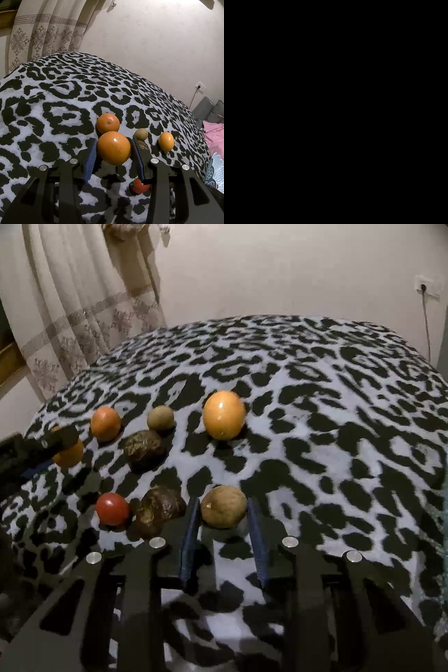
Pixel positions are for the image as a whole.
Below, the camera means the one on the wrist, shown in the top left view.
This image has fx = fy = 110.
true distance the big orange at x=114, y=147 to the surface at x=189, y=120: 46.6 cm
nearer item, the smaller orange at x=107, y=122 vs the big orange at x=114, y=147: the big orange
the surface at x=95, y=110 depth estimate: 21.1 cm
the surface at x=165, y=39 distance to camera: 81.6 cm
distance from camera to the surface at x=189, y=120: 40.0 cm
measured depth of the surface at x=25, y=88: 16.0 cm
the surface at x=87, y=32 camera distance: 90.8 cm
